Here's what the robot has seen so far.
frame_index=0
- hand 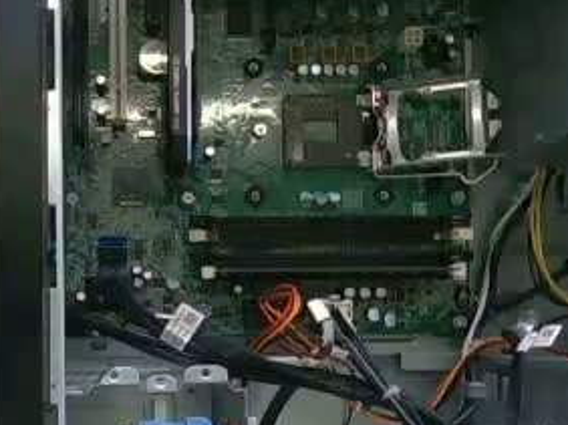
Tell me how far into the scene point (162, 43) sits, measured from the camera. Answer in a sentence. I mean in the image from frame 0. Relative to the camera, point (162, 43) sits at a depth of 18.2 inches.
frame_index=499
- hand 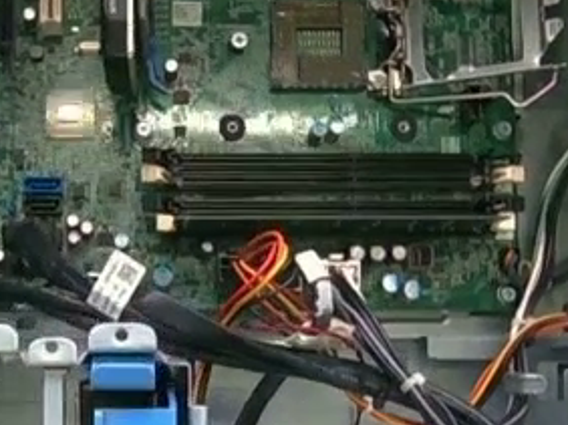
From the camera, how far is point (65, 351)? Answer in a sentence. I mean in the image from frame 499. Looking through the camera, point (65, 351) is about 7.7 inches away.
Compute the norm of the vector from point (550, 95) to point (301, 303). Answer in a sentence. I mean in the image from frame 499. The vector from point (550, 95) to point (301, 303) has a length of 6.1 inches.
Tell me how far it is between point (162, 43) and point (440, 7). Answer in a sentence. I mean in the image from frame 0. The distance of point (162, 43) from point (440, 7) is about 6.5 inches.
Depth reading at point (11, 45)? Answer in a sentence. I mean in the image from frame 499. In camera coordinates, point (11, 45) has a depth of 13.4 inches.
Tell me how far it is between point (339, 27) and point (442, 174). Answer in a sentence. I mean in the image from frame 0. The 3D distance between point (339, 27) and point (442, 174) comes to 4.1 inches.
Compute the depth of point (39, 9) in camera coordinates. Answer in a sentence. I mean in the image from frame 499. Relative to the camera, point (39, 9) sits at a depth of 13.3 inches.
